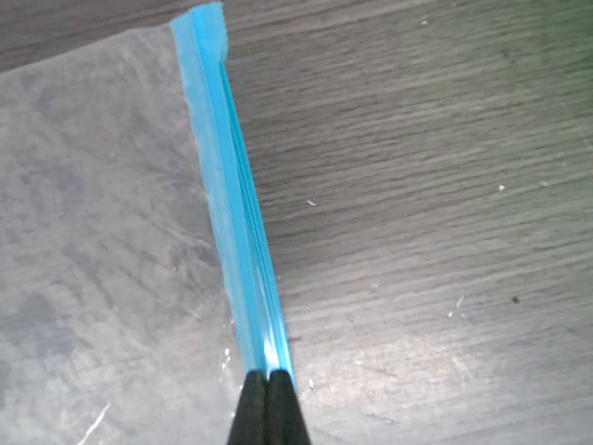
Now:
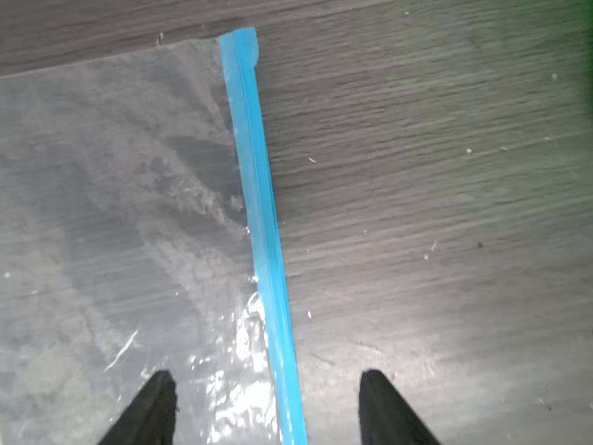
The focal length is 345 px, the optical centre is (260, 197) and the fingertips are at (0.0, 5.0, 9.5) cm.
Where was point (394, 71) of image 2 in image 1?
[410, 94]
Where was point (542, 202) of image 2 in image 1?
[591, 247]
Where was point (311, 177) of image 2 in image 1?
[310, 223]
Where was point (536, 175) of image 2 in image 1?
[584, 214]
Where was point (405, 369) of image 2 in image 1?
[426, 444]
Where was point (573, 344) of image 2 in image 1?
out of view
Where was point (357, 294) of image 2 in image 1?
[369, 359]
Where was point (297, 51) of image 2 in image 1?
[290, 73]
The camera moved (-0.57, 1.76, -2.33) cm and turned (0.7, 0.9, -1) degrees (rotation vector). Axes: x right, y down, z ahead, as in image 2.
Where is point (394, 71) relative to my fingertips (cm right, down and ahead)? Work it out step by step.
Same point in image 1: (410, 94)
Lens distortion: small, but non-square pixels can throw off triangulation
Depth: about 13.6 cm
Right of the camera: about 5.3 cm
Down from the camera: about -4.7 cm
Offset = (right, down, depth) - fingertips = (5.3, -4.7, 13.6) - (0.0, 5.0, 9.5) = (5.3, -9.7, 4.1) cm
If I closed now, would that point be between the fingertips? no
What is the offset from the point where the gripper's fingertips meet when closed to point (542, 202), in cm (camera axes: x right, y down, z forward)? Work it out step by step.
Same point in image 1: (591, 247)
Lens distortion: small
Corrected for the turn = (591, 247) rotated by (-0.7, -0.9, 1) degrees = (580, 256)
Parallax in y = 256 - 202 = 54 px
Pixels from centre = 256 - 197 = 59 px
Depth = (focal length * move down - pixels from centre * move ahead) / parallax = (345 * 1.76 - 59 * (-2.33)) / 54 = (607.2 - (-137.47)) / 54 = 744.67 / 54 = 13.8 cm
Right of the camera = (x - centre x) * depth / focal length = (542 - 260) * 13.8 / 345 = 11.3 cm
Down from the camera = (y - centre y) * depth / focal length = (202 - 197) * 13.8 / 345 = 0.2 cm
Offset = (right, down, depth) - fingertips = (11.3, 0.2, 13.8) - (0.0, 5.0, 9.5) = (11.3, -4.8, 4.3) cm
If I closed now, would that point be between the fingertips? no
